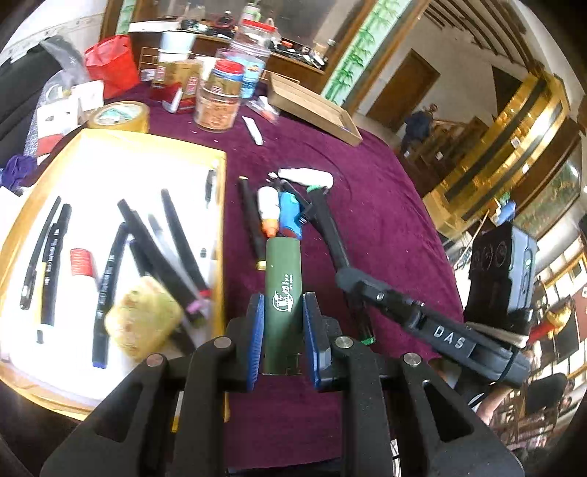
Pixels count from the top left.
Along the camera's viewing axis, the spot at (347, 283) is 0.163 metres out.
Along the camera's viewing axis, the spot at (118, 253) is 0.172 metres out.
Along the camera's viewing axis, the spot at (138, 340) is 0.131 metres out.
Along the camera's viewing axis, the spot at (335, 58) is 0.937 metres out.
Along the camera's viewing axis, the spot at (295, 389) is 0.191 metres out.
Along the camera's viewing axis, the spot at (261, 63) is 0.411 metres out.
